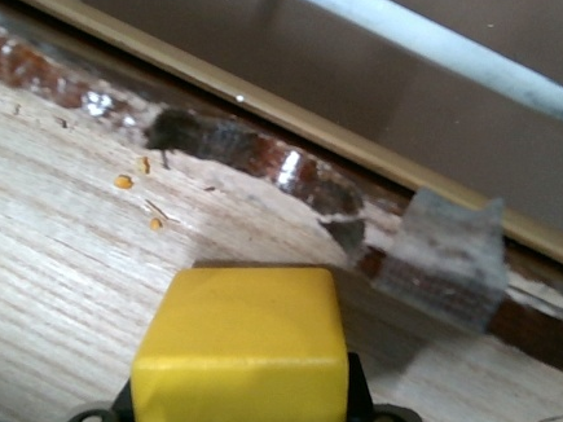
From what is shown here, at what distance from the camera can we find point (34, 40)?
0.085 meters

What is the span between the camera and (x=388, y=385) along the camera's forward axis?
0.558ft

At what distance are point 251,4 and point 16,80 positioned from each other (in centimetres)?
18.7

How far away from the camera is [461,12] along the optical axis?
235 millimetres

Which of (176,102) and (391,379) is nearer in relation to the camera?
(176,102)

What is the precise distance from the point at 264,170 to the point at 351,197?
1.8cm

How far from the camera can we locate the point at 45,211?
168mm

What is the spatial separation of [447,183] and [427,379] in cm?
7.8

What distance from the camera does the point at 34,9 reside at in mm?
109

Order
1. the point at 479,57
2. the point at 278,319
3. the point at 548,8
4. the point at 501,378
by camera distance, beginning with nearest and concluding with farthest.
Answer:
the point at 479,57, the point at 278,319, the point at 501,378, the point at 548,8

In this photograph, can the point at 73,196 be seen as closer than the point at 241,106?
No

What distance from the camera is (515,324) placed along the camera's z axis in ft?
0.277

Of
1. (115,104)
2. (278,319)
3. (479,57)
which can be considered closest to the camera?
(115,104)

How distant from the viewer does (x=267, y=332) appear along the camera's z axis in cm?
12.1

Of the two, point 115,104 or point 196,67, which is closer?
point 115,104

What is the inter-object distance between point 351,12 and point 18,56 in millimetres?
66

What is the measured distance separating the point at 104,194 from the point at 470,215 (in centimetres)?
11.7

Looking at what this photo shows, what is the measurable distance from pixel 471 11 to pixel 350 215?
18.8 centimetres

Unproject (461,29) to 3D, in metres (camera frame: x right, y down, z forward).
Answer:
(0.087, -0.088, 0.237)

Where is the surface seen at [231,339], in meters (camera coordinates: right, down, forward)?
(-0.012, 0.030, 0.119)

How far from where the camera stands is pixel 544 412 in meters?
0.165

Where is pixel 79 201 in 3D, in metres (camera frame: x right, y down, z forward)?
(-0.066, -0.003, 0.165)

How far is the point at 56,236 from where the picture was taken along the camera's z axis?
170 mm
